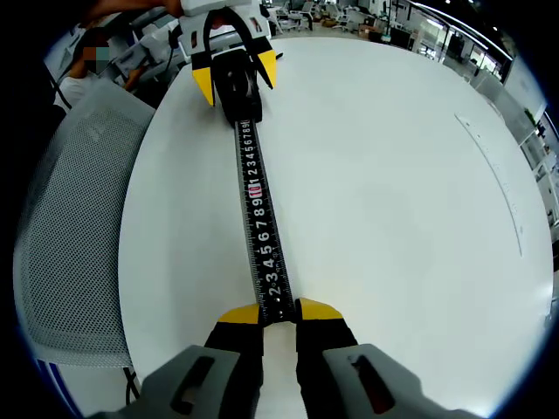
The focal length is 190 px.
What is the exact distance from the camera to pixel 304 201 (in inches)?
6.09

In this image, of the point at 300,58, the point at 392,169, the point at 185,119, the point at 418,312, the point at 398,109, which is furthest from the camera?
the point at 300,58

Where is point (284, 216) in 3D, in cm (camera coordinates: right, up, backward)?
(0.1, -0.1, -15.1)

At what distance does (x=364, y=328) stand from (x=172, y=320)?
0.161 m

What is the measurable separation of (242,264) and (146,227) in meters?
0.120

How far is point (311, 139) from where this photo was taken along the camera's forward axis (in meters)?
0.180

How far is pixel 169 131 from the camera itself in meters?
0.217

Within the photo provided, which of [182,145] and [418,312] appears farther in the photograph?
[182,145]

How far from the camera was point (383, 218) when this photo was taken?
14.3cm

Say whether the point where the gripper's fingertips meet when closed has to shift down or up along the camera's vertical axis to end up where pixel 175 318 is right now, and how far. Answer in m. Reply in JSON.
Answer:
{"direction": "down", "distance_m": 0.028}

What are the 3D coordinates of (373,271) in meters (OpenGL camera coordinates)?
(0.071, -0.044, -0.128)

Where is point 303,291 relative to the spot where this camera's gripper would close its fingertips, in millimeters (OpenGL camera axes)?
(11, 6, -3)

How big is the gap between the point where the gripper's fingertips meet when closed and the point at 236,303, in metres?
0.041

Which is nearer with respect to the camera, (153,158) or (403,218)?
(403,218)

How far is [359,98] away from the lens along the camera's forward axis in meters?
0.208

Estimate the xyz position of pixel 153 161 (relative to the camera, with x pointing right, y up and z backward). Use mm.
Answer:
(-174, 73, -196)

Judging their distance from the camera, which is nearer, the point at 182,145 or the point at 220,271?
the point at 220,271

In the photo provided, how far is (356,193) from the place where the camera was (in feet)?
0.503

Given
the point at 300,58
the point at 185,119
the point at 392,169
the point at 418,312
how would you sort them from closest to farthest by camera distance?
1. the point at 418,312
2. the point at 392,169
3. the point at 185,119
4. the point at 300,58

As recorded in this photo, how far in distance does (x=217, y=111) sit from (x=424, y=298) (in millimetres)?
324

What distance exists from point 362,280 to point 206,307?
0.125m

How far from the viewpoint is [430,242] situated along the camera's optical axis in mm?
130

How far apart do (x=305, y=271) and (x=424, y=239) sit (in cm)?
11.4

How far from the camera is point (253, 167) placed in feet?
0.517

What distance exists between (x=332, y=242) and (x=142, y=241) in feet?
0.619

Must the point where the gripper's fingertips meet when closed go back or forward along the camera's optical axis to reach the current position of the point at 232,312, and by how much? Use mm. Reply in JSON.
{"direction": "back", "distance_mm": 38}

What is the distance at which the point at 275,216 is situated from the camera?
0.497 ft
